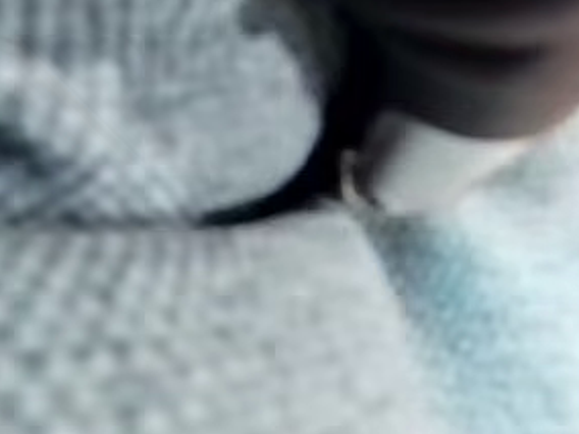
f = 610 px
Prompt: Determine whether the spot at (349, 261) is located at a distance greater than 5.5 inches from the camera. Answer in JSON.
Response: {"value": false}

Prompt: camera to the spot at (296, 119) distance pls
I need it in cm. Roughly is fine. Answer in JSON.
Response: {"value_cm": 8}

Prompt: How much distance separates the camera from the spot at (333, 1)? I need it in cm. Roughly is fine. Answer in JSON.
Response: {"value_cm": 8}

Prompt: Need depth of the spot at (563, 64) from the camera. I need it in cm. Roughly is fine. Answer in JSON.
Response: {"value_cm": 7}

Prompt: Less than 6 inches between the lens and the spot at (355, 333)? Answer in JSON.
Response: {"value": true}

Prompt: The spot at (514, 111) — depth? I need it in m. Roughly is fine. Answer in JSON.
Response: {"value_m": 0.08}

